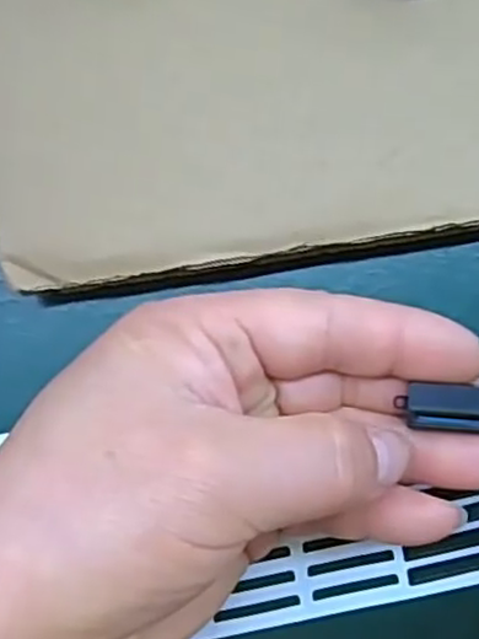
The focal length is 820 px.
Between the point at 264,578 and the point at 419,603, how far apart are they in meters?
0.045

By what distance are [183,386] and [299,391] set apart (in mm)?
39

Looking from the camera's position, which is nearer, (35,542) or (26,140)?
(35,542)

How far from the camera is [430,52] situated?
21.6 centimetres

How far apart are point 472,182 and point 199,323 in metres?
0.086

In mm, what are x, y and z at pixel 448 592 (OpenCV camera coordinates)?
(59, 77, 222)

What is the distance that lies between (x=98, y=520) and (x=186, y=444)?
2.2cm

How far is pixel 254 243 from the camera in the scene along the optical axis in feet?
0.704

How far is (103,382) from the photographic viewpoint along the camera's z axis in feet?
0.557

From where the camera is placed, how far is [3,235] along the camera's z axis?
21.6 cm

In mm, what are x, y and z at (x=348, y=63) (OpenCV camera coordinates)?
(28, -65, 216)

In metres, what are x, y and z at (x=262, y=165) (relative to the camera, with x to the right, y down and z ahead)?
(0.006, -0.039, 0.214)

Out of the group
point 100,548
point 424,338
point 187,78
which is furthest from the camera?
point 187,78

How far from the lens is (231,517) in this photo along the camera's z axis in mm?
158

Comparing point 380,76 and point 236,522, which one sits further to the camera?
point 380,76

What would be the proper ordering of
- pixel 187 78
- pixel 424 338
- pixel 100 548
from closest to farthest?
pixel 100 548 → pixel 424 338 → pixel 187 78

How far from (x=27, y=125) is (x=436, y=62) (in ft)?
0.345

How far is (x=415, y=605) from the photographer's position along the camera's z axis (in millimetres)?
224

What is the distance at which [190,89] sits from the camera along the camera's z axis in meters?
0.213

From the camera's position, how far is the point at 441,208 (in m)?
0.215

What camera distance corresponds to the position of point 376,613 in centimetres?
22.5

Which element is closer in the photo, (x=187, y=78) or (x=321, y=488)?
(x=321, y=488)
